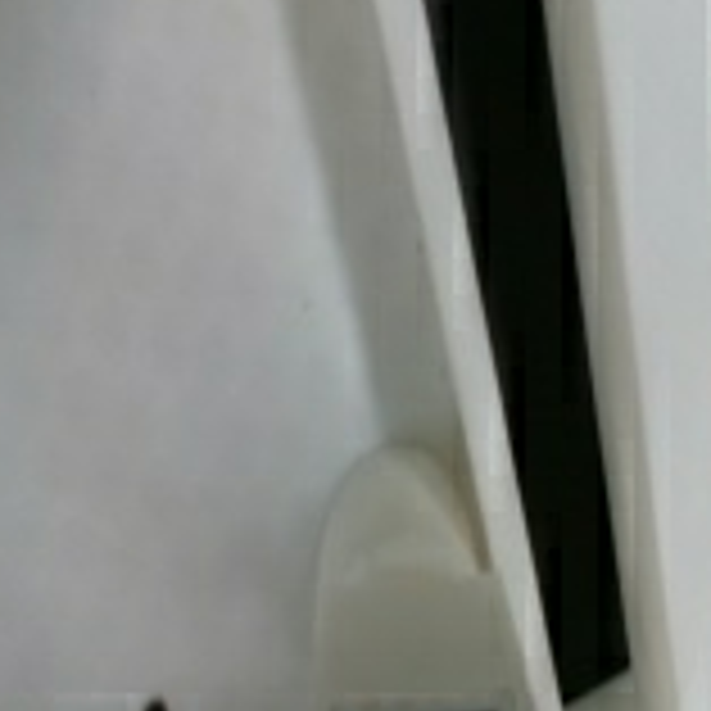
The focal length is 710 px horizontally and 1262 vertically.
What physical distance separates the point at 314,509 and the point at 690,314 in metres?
0.076

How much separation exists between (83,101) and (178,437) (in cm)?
3.9

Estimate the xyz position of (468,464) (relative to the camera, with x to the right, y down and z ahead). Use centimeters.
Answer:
(2.3, 1.2, 14.3)

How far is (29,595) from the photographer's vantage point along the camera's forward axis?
0.494 ft

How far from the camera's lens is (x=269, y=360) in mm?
143

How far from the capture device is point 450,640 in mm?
109

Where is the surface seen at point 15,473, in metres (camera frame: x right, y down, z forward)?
(-0.066, 0.013, 0.147)

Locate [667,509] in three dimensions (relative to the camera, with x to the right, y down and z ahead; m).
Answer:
(0.054, 0.015, 0.120)

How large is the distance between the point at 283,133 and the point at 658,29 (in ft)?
0.220

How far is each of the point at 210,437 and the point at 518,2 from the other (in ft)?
0.252

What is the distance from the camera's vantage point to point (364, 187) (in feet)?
0.454

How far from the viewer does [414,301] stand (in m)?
0.142

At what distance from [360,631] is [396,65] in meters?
0.060

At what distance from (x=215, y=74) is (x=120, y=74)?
0.66 inches

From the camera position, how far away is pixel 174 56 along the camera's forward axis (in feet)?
0.441

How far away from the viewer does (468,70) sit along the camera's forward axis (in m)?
0.136

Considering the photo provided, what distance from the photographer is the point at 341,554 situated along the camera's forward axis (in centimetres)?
13.4

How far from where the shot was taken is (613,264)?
0.116 m
